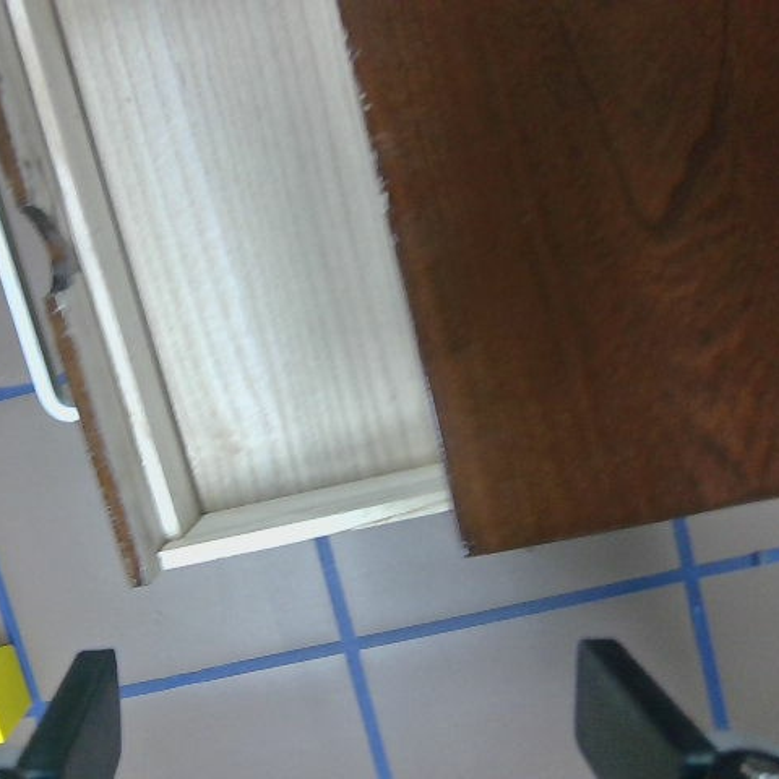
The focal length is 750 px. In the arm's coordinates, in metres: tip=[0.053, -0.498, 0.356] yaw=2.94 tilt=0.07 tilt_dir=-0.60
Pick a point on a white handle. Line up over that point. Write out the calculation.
White handle: at (36, 369)
Going straight down, the gripper lands at: (341, 461)
Offset right in the image ≈ -0.154 m
Offset up in the image ≈ 0.053 m
Image right, in the arm's axes = (cos(yaw), sin(yaw)) = (cos(2.94), sin(2.94)) = (-0.980, 0.200)
Image up, in the arm's axes = (-sin(yaw), cos(yaw)) = (-0.200, -0.980)
Move = offset right * image right + offset up * image up = -0.154 * (-0.980, 0.200) + 0.053 * (-0.200, -0.980) = (0.140, -0.083) m
New position = tip + move = (0.053, -0.498) + (0.140, -0.083) = (0.193, -0.581) m
Distance to move = sqrt(0.140^2 + (-0.083)^2) = 0.163 m
Lined up before moving (within 0.02 m)? 0.163 >= 0.02, so no
